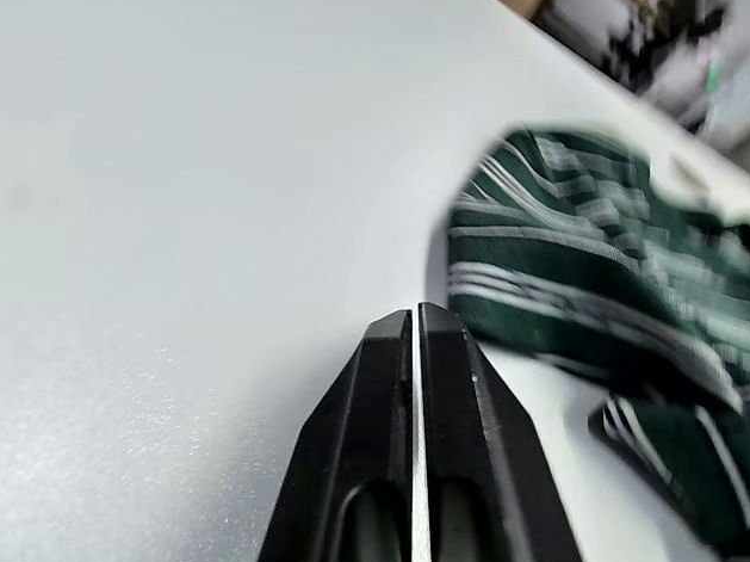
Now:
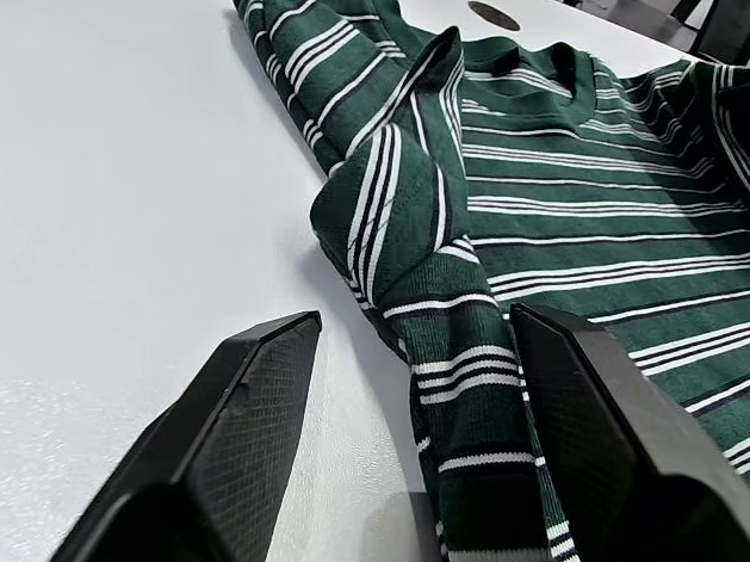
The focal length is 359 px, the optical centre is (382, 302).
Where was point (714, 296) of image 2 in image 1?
out of view
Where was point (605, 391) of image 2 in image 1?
on the gripper
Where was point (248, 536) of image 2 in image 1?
on the gripper
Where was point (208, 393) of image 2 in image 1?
on the gripper
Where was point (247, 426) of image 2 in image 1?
on the gripper
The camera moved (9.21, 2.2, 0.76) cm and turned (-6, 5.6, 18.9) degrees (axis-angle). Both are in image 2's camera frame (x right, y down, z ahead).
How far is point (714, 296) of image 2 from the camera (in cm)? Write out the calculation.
Match in image 1: out of view, so can't triangulate
Depth by eye ≈ 18.7 cm
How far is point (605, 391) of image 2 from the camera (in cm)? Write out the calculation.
Match in image 1: it moves with the camera, so can't triangulate
Depth by eye ≈ 6.0 cm
